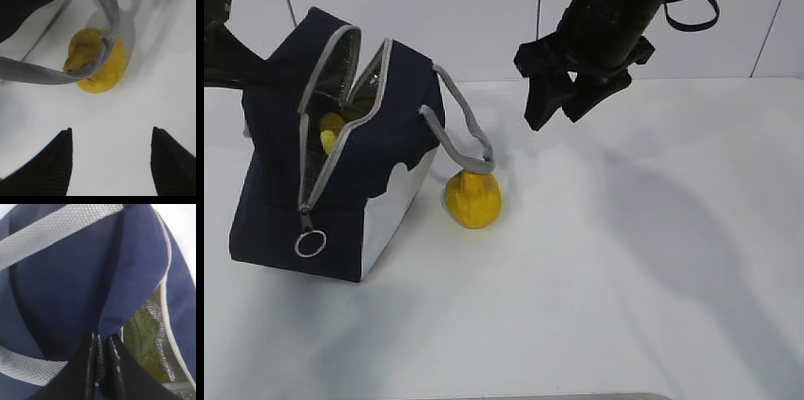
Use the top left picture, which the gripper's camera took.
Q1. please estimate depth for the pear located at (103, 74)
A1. 23.9cm

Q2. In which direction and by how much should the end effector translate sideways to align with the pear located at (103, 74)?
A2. Left by 0.5cm

